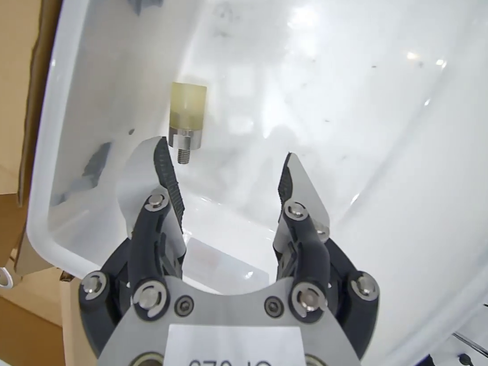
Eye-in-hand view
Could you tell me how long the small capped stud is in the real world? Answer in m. 0.058
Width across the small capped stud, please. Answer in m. 0.024
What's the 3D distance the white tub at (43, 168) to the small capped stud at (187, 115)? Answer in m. 0.085
